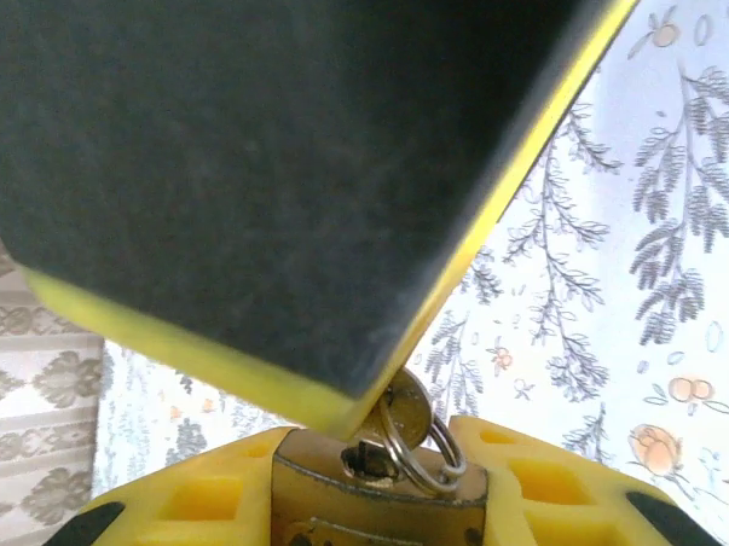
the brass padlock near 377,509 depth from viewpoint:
0.059 meters.
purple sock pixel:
Not found.
